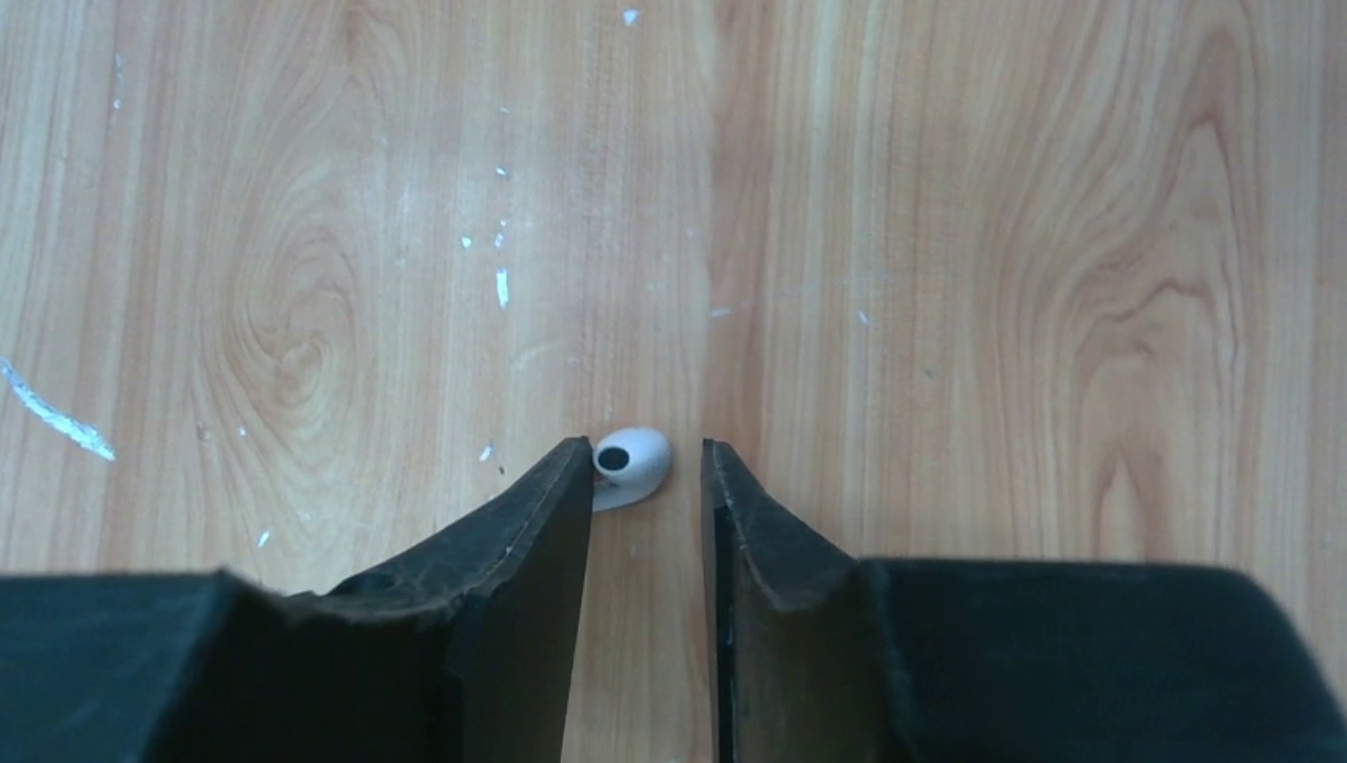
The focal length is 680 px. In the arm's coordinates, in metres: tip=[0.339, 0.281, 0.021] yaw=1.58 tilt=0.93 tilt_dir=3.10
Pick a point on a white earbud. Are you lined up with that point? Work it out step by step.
White earbud: pixel (632, 453)
Where the gripper would land if lowered straight down: (639, 459)
Gap right in the image ≈ -0.001 m
Gap up in the image ≈ 0.001 m
Image right, in the arm's axes = (cos(yaw), sin(yaw)) = (cos(1.58), sin(1.58)) = (-0.009, 1.000)
Image up, in the arm's axes = (-sin(yaw), cos(yaw)) = (-1.000, -0.009)
Move = gap right * image right + gap up * image up = -0.001 * (-0.009, 1.000) + 0.001 * (-1.000, -0.009) = (-0.001, -0.001) m
Target = tip + move = (0.339, 0.281) + (-0.001, -0.001) = (0.338, 0.280) m
Distance to move = sqrt((-0.001)^2 + (-0.001)^2) = 0.001 m
Lined up (within 0.02 m)? 0.001 < 0.02, so yes
